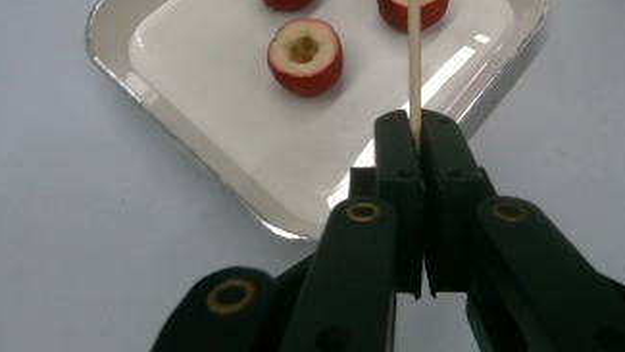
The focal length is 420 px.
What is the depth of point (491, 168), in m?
0.16
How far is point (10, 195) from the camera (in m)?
0.16
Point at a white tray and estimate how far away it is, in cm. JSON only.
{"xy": [181, 29], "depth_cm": 18.7}
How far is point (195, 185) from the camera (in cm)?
15.9
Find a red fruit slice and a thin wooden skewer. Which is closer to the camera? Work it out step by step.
Red fruit slice: pixel (304, 54), depth: about 16.5 cm
Thin wooden skewer: pixel (416, 122), depth: about 9.7 cm
Comparison: 9.7 < 16.5
Closer: thin wooden skewer
